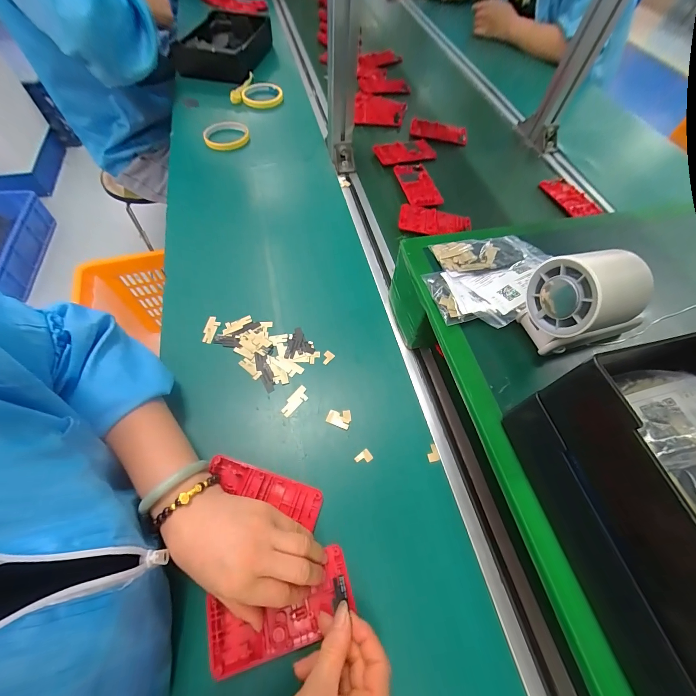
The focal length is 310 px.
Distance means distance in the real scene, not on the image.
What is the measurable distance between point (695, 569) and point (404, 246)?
391 mm

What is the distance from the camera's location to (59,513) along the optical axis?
189 millimetres

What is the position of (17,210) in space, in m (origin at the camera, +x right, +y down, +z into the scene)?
(-1.475, -0.612, 1.396)

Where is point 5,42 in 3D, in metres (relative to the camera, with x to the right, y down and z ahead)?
(-1.573, -1.404, 1.439)

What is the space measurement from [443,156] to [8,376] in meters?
0.709

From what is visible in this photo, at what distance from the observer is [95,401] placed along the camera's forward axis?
286mm

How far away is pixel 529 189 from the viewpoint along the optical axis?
0.619m

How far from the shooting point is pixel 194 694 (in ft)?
0.840

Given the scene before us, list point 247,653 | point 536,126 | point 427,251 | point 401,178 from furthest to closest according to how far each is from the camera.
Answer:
point 536,126 → point 401,178 → point 427,251 → point 247,653

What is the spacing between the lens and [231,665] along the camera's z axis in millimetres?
255

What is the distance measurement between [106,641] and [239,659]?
0.124 m

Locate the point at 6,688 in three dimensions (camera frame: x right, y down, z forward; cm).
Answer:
(-15.7, 15.7, 14.4)

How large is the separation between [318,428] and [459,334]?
782mm

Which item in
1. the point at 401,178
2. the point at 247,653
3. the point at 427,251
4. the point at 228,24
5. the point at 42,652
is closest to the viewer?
the point at 42,652

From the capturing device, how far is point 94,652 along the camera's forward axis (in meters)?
0.177

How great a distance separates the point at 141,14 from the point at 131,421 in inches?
32.99

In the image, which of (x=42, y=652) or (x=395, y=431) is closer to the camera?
(x=42, y=652)

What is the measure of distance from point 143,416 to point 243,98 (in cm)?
75.7

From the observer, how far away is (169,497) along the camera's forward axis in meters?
0.257

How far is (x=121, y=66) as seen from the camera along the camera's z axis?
64.0cm

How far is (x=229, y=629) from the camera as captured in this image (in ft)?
0.870

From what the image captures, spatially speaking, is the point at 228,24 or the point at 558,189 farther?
the point at 228,24

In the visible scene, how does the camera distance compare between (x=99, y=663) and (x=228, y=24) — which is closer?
(x=99, y=663)
